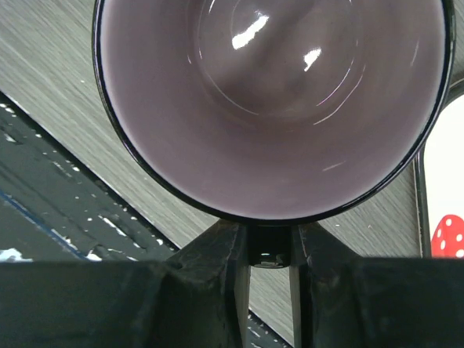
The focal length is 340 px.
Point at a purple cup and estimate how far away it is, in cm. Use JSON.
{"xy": [273, 71], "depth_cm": 16.7}
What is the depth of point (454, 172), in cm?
23.3
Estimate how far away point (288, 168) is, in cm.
12.6
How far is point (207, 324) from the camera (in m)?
0.067
